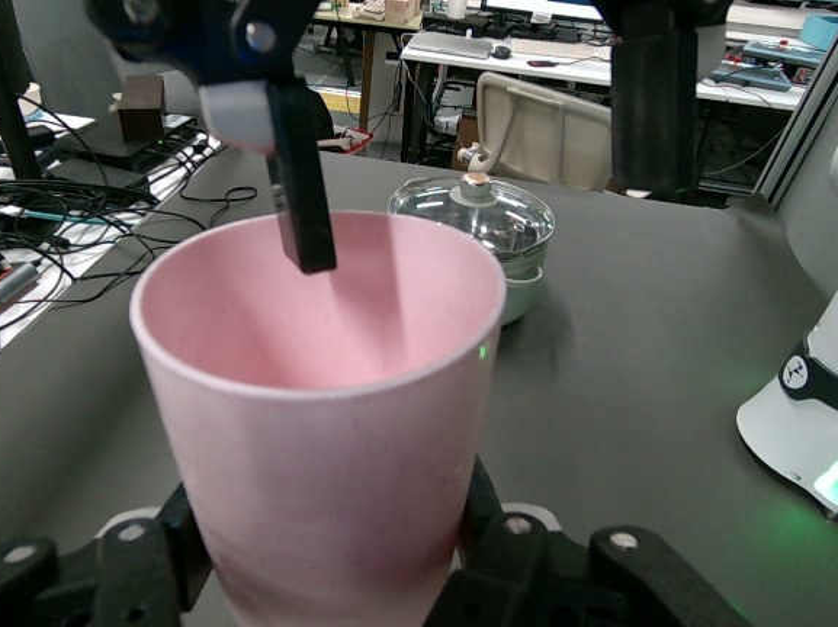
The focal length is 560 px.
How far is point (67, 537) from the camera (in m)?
0.526
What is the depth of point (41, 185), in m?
0.923
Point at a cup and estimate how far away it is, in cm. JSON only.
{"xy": [320, 395], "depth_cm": 8.0}
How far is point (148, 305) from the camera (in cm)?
10.7
